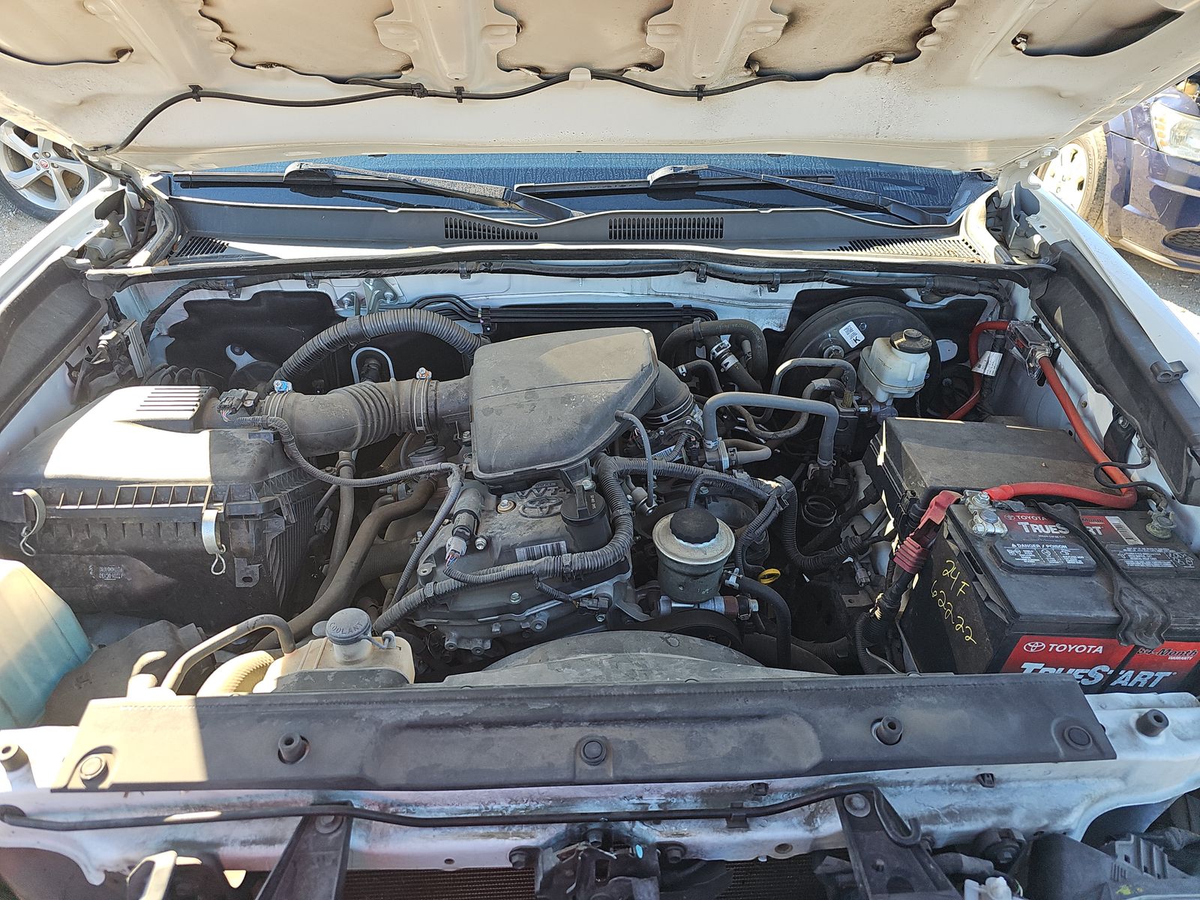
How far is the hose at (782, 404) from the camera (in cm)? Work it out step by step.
Endpoints: (702, 422), (837, 427)
True size ≈ 18.3 cm
Size in the image = √((837 - 702)² + (427 - 422)²) = 135 px
Focal length ≈ 800 px
Depth = focal length × true size / size in the image = 800 × 18.3 / 135 = 108.4 cm
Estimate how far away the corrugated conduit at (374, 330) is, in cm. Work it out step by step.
Endpoints: (274, 373), (483, 342)
True size ≈ 30.0 cm
Size in the image = √((483 - 274)² + (373 - 342)²) = 211 px
Depth = focal length × true size / size in the image = 800 × 30.0 / 211 = 113.7 cm
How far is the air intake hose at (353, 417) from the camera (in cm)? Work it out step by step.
Endpoints: (237, 412), (470, 384)
True size ≈ 30.0 cm
Size in the image = √((470 - 237)² + (412 - 384)²) = 235 px
Depth = focal length × true size / size in the image = 800 × 30.0 / 235 = 102.1 cm
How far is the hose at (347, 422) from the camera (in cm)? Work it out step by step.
Endpoints: (252, 413), (469, 387)
True size ≈ 28.0 cm
Size in the image = √((469 - 252)² + (413 - 387)²) = 219 px
Depth = focal length × true size / size in the image = 800 × 28.0 / 219 = 102.3 cm
